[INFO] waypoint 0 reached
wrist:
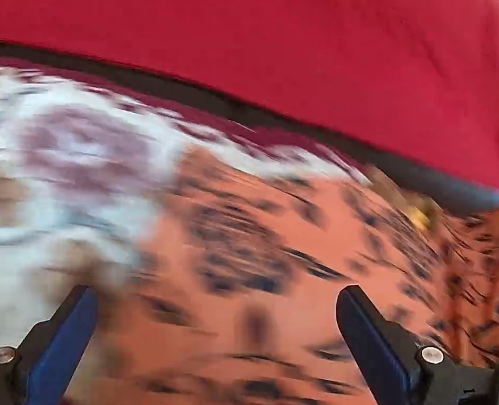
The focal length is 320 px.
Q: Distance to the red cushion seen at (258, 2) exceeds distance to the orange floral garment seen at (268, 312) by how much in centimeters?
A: 22.7 centimeters
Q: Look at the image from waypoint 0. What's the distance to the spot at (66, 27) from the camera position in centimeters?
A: 36.5 centimeters
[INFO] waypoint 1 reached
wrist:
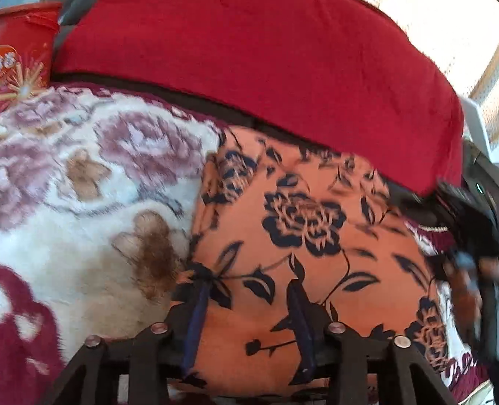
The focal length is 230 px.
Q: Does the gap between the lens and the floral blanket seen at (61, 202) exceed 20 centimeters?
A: no
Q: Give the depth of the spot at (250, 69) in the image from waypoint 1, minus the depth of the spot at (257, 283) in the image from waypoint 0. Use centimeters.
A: 19.7 centimeters
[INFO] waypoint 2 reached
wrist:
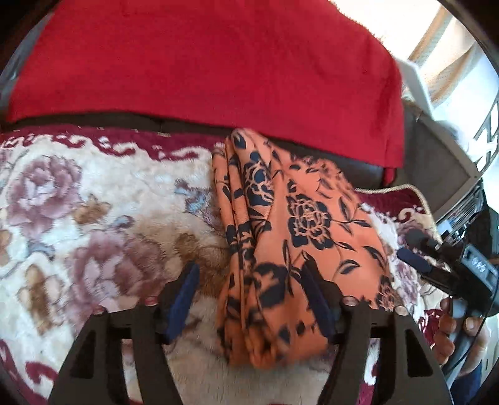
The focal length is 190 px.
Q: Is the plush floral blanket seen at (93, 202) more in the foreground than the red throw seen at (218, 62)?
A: yes
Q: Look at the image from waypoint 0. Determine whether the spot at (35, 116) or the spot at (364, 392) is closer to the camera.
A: the spot at (364, 392)
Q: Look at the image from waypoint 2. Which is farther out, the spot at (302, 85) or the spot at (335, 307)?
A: the spot at (302, 85)
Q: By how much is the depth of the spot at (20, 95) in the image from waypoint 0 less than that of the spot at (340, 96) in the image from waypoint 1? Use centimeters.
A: 16.1 centimeters
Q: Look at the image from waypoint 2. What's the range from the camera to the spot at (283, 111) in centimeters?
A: 33.1 centimeters
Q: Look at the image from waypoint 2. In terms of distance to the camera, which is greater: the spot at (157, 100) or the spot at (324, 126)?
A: the spot at (324, 126)
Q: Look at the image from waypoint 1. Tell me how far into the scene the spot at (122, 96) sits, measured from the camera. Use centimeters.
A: 29.8 centimeters
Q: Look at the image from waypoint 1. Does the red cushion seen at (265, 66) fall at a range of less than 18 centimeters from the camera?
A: no
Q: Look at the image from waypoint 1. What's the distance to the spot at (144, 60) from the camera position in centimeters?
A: 34.7 centimeters
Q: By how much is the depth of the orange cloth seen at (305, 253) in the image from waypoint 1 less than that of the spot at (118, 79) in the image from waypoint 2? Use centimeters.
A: 6.7 centimeters
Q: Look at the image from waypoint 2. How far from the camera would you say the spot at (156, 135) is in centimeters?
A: 28.3 centimeters
